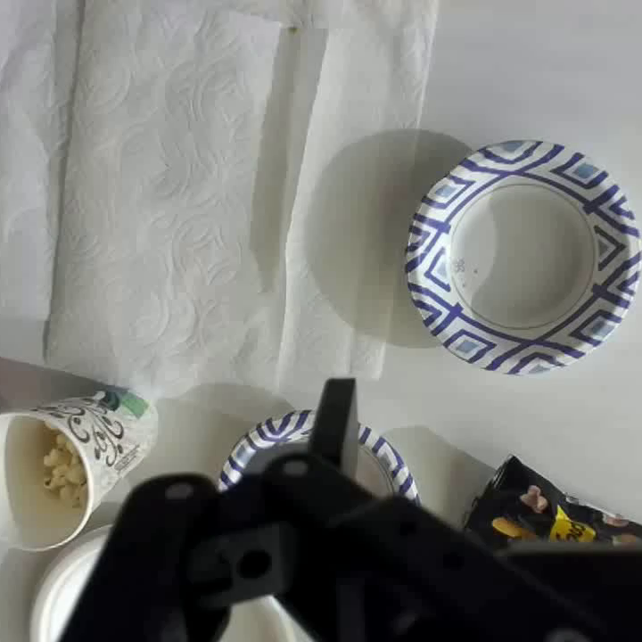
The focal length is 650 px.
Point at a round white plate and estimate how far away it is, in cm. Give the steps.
Position in the image: (524, 242)
Opposite edges: (431, 332), (615, 184)
Span in pixels = √((615 - 431)² + (332 - 184)²) = 236 px
True span ≈ 14.8 cm
Distance from the camera = focal length × true span / span in pixels = 650 × 14.8 / 236 = 40.8 cm
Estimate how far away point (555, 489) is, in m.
0.456
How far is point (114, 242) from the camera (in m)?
0.475
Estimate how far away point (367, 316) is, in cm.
46.9
